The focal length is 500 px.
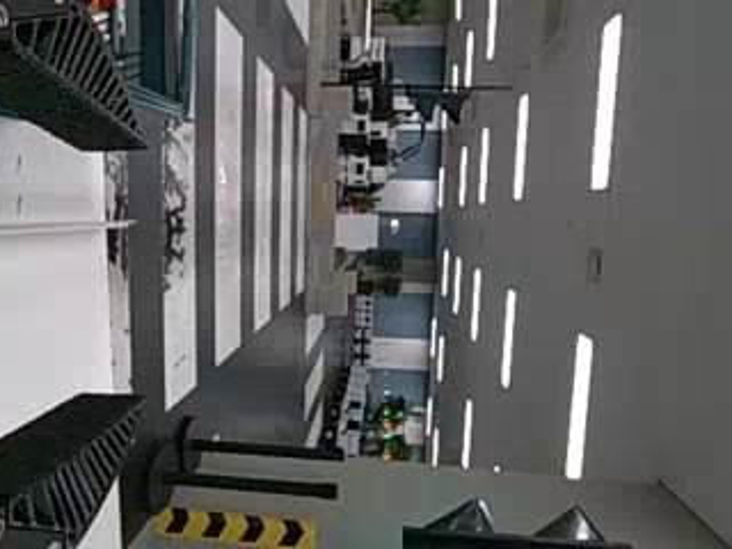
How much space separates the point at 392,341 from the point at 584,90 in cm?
1106.9

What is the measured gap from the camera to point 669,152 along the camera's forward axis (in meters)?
3.07

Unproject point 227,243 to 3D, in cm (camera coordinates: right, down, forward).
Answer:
(-93.6, -20.9, 327.7)

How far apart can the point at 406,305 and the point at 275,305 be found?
10.17m

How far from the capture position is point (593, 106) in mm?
4200

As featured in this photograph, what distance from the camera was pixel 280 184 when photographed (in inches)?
188.02

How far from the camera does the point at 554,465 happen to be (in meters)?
4.66

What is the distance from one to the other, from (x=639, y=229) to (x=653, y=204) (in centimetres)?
20.7

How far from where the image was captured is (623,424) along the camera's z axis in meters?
3.44

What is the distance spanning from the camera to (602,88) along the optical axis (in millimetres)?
3913

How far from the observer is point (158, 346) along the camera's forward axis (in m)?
2.33

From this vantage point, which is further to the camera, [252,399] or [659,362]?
[252,399]

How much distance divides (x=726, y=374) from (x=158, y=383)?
271.7cm

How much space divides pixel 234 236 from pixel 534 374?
356.8 centimetres

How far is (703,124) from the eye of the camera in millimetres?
2769

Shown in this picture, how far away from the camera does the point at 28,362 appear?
43.9 cm

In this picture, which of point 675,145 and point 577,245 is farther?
point 577,245

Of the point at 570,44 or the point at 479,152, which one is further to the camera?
the point at 479,152

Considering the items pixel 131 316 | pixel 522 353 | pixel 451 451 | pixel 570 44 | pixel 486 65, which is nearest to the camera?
pixel 131 316

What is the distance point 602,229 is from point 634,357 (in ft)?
3.44

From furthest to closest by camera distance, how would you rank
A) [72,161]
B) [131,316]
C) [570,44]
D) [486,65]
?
[486,65], [570,44], [131,316], [72,161]

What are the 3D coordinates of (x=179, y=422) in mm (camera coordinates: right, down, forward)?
(-1008, 798, 2595)

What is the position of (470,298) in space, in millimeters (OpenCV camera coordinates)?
(1884, 440, 9337)
